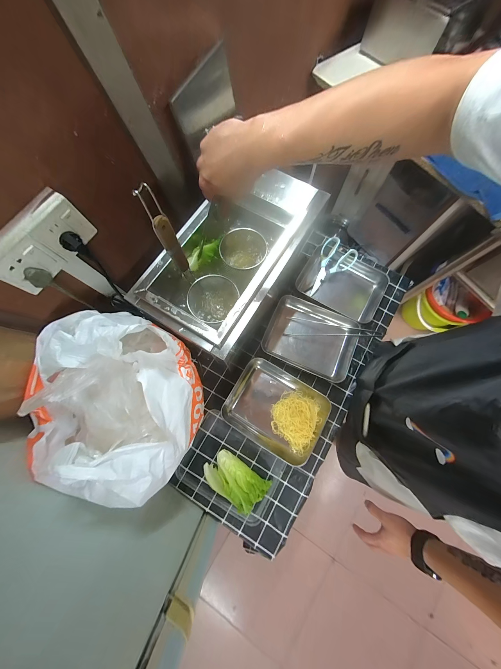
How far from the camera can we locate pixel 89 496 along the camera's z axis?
0.357 metres

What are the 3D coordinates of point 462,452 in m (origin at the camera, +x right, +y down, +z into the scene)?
(0.235, 0.131, 0.249)

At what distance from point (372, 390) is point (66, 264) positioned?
0.674m

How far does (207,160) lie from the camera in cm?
31.6

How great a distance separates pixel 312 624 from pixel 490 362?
1.597 metres

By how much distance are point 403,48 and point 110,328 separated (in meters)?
1.436

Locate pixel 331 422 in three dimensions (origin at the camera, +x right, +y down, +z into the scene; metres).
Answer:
(0.226, 0.246, 0.628)

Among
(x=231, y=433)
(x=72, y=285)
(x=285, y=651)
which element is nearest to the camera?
(x=72, y=285)

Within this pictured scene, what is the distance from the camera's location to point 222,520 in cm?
56.8

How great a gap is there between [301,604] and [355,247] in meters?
1.949

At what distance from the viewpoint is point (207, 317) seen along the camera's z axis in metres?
0.549

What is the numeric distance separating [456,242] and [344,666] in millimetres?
2083

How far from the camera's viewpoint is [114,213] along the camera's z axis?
51.2cm

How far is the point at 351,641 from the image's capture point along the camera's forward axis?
1.082 metres

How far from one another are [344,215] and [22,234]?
1.590m

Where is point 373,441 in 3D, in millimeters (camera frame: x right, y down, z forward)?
(234, 204, 428)

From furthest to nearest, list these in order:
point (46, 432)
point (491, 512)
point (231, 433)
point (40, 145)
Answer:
point (231, 433) → point (46, 432) → point (40, 145) → point (491, 512)

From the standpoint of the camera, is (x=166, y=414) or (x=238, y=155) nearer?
(x=238, y=155)

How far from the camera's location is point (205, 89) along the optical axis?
1.092m

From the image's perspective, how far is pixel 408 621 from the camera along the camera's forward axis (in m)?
1.086

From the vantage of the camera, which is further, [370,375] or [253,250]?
[253,250]

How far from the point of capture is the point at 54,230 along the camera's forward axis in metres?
0.397
